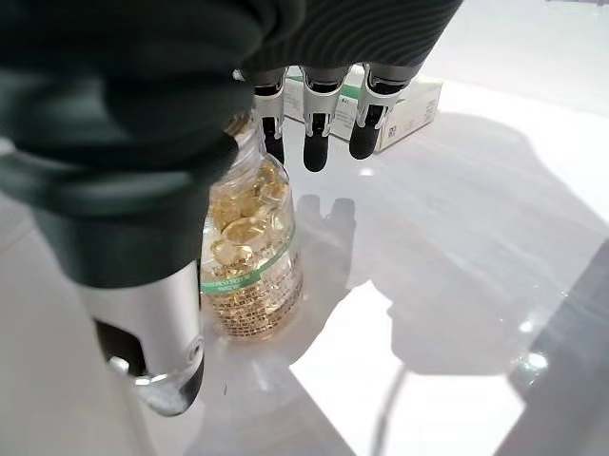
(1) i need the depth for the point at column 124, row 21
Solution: 4.0 centimetres
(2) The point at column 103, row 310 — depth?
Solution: 6.2 centimetres
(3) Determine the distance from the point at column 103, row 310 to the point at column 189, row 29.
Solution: 5.7 centimetres
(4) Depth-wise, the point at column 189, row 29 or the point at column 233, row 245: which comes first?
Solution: The point at column 189, row 29
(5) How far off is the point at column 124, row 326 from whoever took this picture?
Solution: 6.5 centimetres
